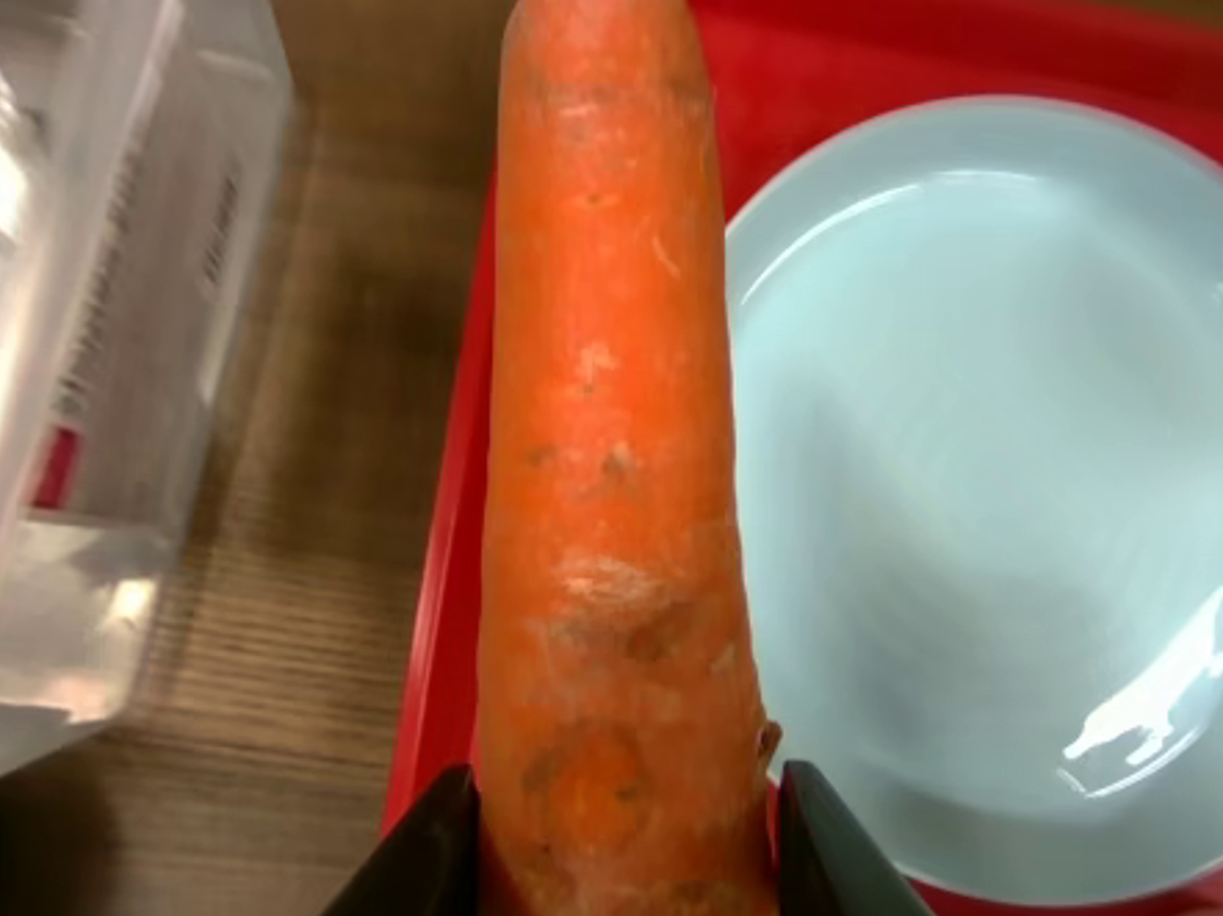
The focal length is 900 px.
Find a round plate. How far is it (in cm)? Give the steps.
Pixel: (1074, 510)
Endpoints: (1042, 102), (1103, 897)
Apparent size = √((1103 − 1042)² + (897 − 102)²) = 797 px
Actual size ≈ 18.6 cm
Depth = focal length × actual size / apparent size = 900 × 18.6 / 797 = 21.0 cm
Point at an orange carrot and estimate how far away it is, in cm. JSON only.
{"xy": [626, 898], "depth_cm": 7.6}
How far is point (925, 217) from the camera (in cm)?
22.4
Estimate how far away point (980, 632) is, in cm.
21.5
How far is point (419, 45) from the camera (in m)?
0.224
